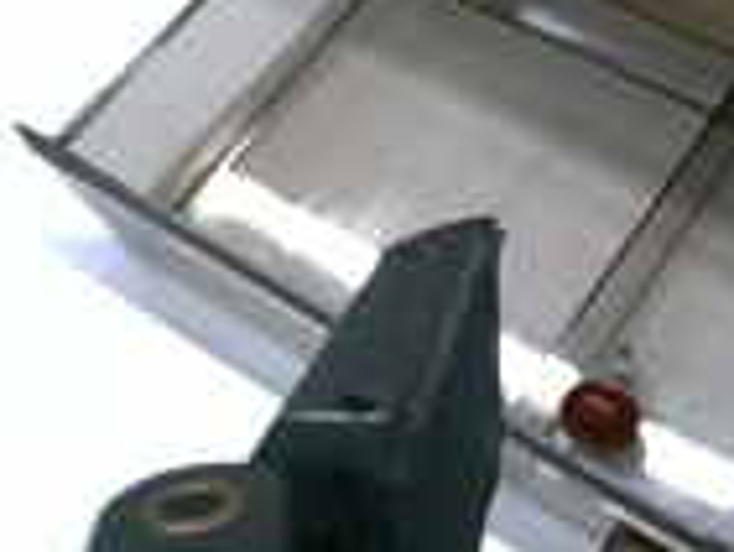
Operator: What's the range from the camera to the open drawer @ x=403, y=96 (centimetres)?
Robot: About 19.1 centimetres from the camera.
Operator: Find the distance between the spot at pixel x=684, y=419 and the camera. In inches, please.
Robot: 6.0 inches or so.
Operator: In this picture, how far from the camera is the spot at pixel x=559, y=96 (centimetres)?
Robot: Its depth is about 18.3 centimetres.
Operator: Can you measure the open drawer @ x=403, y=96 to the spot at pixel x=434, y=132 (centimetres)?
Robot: Best guess: 1.0 centimetres.
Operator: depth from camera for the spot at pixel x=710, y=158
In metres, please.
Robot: It's about 0.158 metres away.
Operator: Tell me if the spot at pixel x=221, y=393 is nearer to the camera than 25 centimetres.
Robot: Yep.
